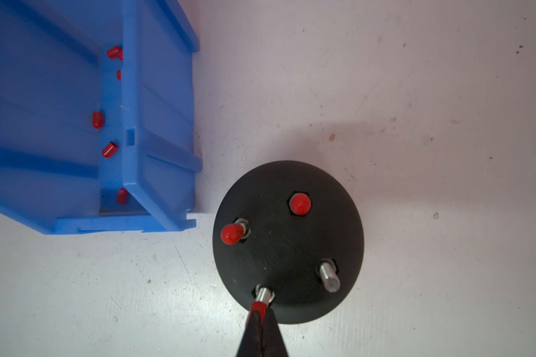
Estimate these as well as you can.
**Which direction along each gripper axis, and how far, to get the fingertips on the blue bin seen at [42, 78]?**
23.1 centimetres left, 8.8 centimetres up and 18.7 centimetres forward

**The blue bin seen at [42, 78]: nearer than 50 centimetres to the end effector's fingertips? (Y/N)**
Y

